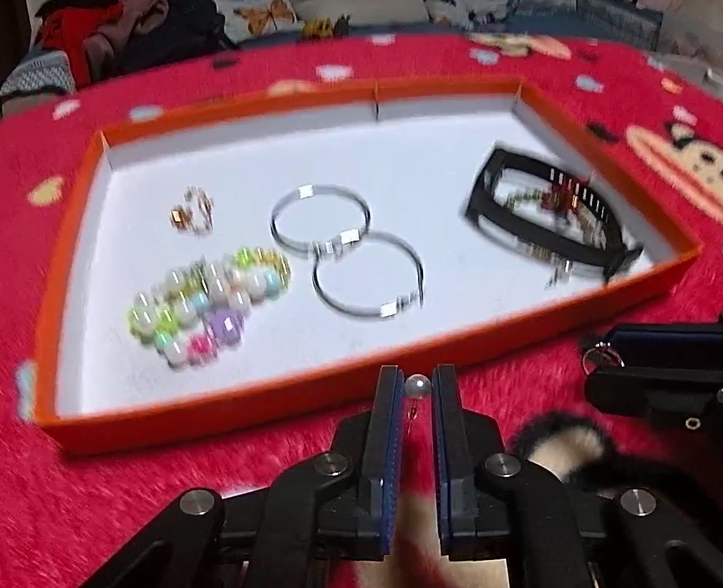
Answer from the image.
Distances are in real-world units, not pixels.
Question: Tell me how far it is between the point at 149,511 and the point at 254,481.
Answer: 4.2 cm

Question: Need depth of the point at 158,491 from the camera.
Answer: 13.6 cm

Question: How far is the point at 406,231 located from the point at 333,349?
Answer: 7.6 cm

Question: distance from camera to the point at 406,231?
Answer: 21.7 cm

